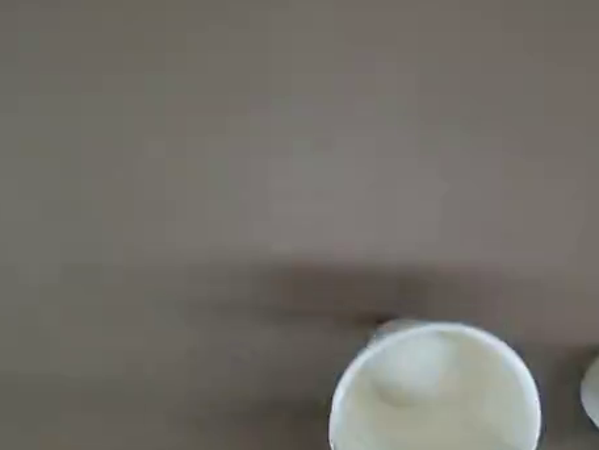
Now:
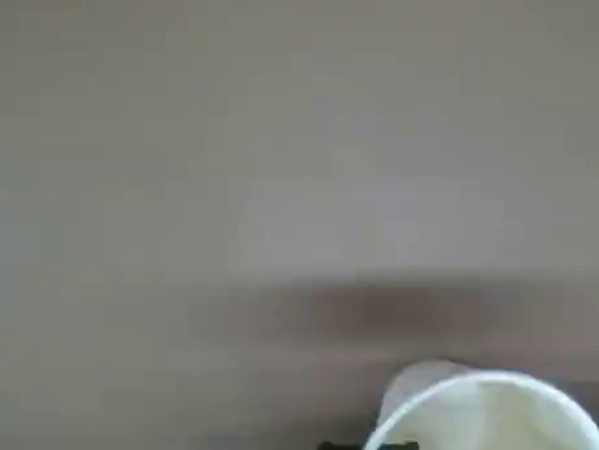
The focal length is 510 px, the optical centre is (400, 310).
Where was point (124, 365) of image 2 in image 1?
[154, 290]
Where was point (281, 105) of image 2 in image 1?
[319, 76]
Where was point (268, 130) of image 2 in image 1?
[305, 97]
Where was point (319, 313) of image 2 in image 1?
[334, 263]
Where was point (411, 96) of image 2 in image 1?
[433, 83]
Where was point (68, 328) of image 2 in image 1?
[107, 252]
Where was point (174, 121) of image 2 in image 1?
[222, 78]
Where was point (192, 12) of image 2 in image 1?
out of view
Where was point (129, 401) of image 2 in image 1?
[156, 324]
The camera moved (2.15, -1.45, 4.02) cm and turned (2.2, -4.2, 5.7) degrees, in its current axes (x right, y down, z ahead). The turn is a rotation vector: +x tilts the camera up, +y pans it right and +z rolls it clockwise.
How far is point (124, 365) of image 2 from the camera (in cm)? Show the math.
Same point in image 1: (154, 290)
Lens distortion: small
With the camera's turn undone = (154, 290) rotated by (-2.2, 4.2, -5.7) degrees = (199, 332)
Disparity in x = 199 − 124 = 75 px
Pixels from centre = 199 − 400 = -201 px
Depth = (focal length × move right − pixels from centre × move ahead) / disparity = (510 × 2.15 − (-201) × 4.02) / 75 = (1096.5 − (-808.02)) / 75 = 1904.52 / 75 = 25.4 cm
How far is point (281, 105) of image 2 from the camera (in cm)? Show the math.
Same point in image 1: (319, 76)
Lens distortion: small
With the camera's turn undone = (319, 76) rotated by (-2.2, 4.2, -5.7) degrees = (337, 109)
Disparity in x = 337 − 281 = 56 px
Pixels from centre = 337 − 400 = -63 px
Depth = (focal length × move right − pixels from centre × move ahead) / disparity = (510 × 2.15 − (-63) × 4.02) / 56 = (1096.5 − (-253.26)) / 56 = 1349.76 / 56 = 24.1 cm
